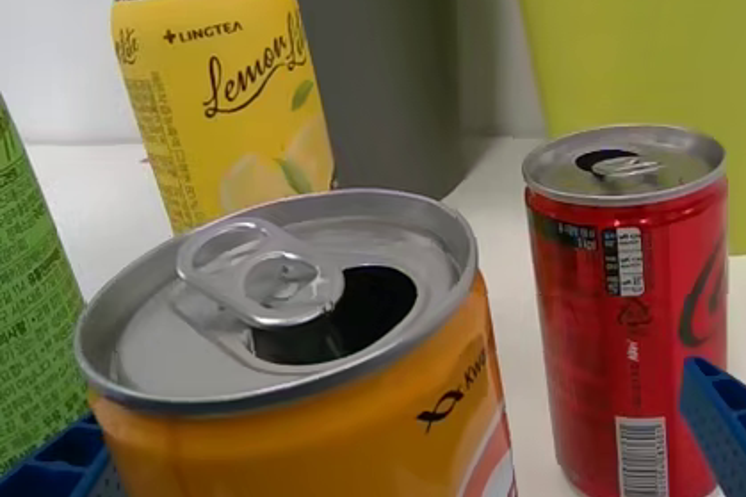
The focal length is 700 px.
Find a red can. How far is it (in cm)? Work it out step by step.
Position in the image: (627, 316)
Edges: (541, 329), (727, 315)
Size in the image = √((727 - 541)² + (329 - 315)²) = 187 px
True size ≈ 5.0 cm
Distance = focal length · true size / size in the image = 700 · 5.0 / 187 = 18.7 cm
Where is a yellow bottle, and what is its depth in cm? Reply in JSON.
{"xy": [219, 81], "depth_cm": 21.8}
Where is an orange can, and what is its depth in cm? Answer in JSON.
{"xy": [323, 464], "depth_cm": 7.3}
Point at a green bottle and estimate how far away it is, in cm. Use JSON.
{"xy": [45, 412], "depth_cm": 16.2}
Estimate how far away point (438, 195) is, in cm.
44.3
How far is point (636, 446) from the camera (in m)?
0.190
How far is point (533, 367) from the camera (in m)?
0.275
